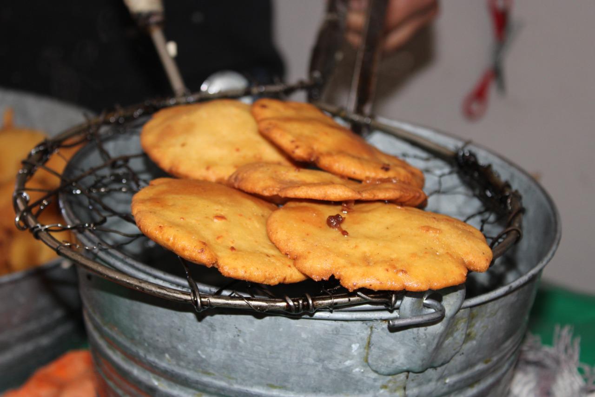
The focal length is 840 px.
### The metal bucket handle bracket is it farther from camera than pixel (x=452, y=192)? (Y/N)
N

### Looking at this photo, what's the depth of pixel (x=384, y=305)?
Roughly 16.8 in

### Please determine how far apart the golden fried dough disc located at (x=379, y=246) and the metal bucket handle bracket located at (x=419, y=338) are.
Roughly 2.1 in

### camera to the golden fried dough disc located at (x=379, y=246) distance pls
Roughly 17.7 in

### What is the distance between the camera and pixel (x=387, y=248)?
Roughly 17.7 in

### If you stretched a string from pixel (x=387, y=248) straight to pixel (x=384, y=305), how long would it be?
Roughly 1.4 in

